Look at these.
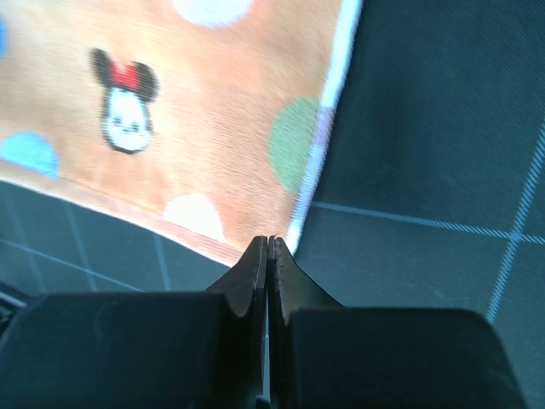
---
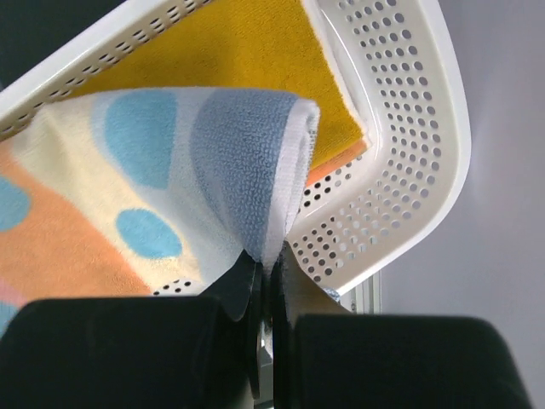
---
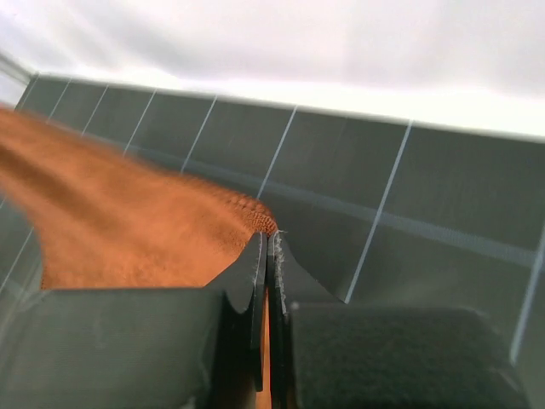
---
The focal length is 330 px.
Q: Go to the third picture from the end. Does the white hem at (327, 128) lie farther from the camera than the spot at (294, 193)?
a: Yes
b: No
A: b
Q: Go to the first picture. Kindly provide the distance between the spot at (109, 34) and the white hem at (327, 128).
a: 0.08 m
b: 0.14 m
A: b
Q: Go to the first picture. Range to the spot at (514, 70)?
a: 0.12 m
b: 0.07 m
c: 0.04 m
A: a
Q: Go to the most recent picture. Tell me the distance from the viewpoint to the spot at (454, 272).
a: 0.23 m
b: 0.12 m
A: a
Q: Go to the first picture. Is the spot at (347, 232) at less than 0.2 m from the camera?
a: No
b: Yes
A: b
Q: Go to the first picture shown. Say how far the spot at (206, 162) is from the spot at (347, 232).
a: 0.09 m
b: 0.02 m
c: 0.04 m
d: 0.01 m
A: a
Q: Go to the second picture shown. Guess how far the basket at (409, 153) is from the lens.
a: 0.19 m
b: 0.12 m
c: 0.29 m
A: c
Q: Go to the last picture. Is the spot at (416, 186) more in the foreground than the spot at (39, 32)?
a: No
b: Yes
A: b
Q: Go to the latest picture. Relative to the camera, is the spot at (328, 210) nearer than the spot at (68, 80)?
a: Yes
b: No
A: a
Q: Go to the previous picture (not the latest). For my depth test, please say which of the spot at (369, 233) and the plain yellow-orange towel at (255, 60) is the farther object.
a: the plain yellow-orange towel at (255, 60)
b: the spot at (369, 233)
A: b
